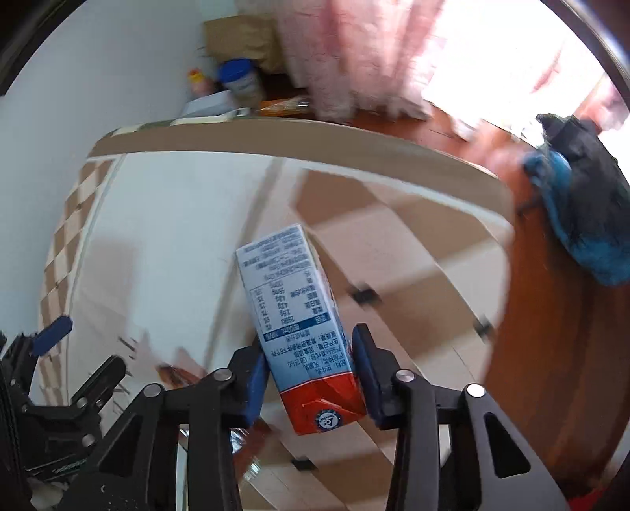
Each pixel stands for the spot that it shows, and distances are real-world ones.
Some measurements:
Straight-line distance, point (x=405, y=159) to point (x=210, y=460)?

A straight line from point (x=405, y=159) to point (x=210, y=460) would be 19 centimetres long.

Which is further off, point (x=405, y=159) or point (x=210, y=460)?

In terms of distance to the camera, between point (x=405, y=159) and point (x=210, y=460) the larger belongs to point (x=405, y=159).

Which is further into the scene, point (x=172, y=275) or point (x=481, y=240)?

As for point (x=172, y=275) and point (x=481, y=240), the farther away is point (x=172, y=275).

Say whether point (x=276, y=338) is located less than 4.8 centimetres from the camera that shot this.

No.

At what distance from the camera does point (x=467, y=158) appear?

In camera coordinates, point (x=467, y=158) has a depth of 61 centimetres.

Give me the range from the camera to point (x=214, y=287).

The depth of point (x=214, y=287) is 16 centimetres.

